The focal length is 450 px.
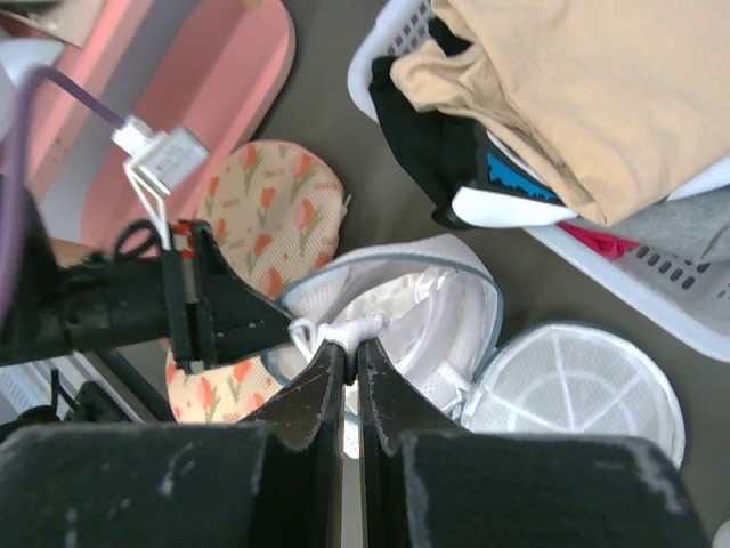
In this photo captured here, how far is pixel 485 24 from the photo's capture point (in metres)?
0.301

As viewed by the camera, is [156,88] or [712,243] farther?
[156,88]

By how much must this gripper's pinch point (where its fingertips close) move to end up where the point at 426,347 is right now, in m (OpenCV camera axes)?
(0.044, 0.026, 0.147)

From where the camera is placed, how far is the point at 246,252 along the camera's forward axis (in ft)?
1.427

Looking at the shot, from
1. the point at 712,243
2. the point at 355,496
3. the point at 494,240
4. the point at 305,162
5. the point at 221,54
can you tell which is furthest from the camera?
the point at 221,54

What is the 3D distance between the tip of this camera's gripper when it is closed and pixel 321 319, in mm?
191

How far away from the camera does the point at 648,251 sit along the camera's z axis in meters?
0.347

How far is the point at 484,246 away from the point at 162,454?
393 mm

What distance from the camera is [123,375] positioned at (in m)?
0.556

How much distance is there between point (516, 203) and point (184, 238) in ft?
0.670

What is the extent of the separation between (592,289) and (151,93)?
550 mm

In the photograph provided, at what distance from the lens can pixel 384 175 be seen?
449mm

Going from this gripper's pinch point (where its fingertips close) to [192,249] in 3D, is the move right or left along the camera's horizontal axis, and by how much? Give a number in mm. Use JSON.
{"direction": "left", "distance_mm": 103}

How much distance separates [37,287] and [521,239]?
0.351 metres

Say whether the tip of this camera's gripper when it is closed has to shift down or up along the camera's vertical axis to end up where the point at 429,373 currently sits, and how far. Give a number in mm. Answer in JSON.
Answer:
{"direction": "down", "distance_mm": 46}

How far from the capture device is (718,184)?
0.915 ft

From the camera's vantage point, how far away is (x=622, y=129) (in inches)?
10.29

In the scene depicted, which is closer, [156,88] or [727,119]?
[727,119]

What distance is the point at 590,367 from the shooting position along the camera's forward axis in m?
0.331

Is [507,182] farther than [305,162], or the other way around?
[305,162]

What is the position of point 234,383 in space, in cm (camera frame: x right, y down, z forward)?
(-12.4, 10.0, 42.2)

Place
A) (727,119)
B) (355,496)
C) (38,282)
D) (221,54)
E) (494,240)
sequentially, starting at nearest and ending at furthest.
1. (355,496)
2. (38,282)
3. (727,119)
4. (494,240)
5. (221,54)

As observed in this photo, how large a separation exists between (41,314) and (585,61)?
0.361m

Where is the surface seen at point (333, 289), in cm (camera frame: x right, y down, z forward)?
(-2.3, 0.9, 33.3)

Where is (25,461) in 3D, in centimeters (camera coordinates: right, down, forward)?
(-2.4, 1.3, 3.2)

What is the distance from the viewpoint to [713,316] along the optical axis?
293 mm

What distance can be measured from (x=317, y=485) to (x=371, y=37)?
37.5cm
